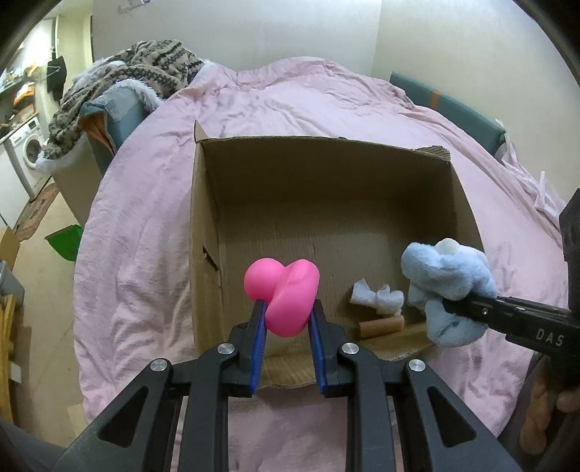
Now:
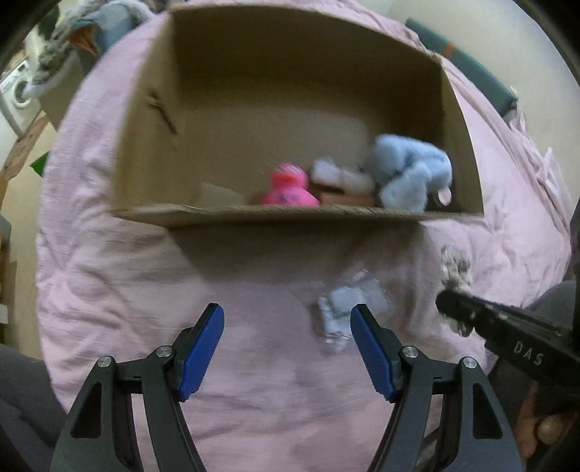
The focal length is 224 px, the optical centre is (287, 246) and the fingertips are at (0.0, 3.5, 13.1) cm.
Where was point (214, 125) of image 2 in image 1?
[254, 260]
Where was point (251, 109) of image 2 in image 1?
[284, 239]
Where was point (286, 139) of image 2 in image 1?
[320, 266]
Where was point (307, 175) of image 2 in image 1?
[345, 301]
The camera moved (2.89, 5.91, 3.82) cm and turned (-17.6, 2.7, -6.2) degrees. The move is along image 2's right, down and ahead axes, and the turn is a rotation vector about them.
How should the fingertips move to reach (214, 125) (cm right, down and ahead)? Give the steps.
In image 1: (254, 260)
Lens distortion: too large to triangulate
Estimated depth ≈ 19.3 cm
Right of the camera ≈ -7.3 cm
Down from the camera ≈ -12.2 cm
Offset = (right, down, depth) - fingertips = (-7.3, -12.2, 19.3) - (0.0, 3.5, 13.1) = (-7.3, -15.7, 6.2) cm
If I closed now, would that point be between the fingertips? no
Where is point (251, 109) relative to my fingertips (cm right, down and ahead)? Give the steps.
In image 1: (284, 239)
Lens distortion: too large to triangulate
Estimated depth ≈ 20.0 cm
Right of the camera ≈ -3.8 cm
Down from the camera ≈ -14.4 cm
Offset = (right, down, depth) - fingertips = (-3.8, -14.4, 20.0) - (0.0, 3.5, 13.1) = (-3.8, -17.9, 6.9) cm
If I closed now, would that point be between the fingertips? no
